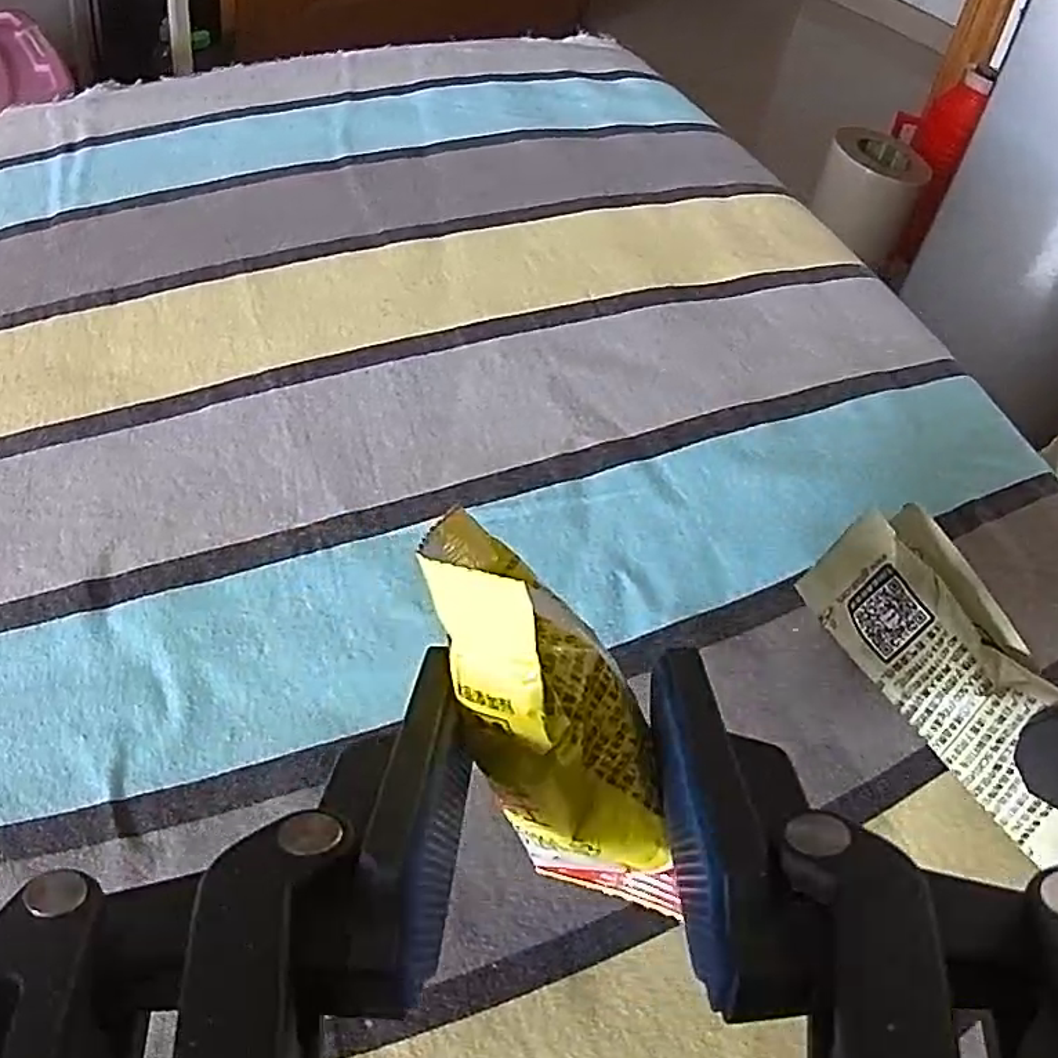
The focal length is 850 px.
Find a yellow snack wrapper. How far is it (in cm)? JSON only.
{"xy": [558, 735], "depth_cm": 10.1}
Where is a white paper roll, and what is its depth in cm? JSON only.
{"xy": [872, 173], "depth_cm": 91.5}
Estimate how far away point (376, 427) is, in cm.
20.9
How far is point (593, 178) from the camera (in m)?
0.301
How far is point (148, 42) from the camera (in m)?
1.004
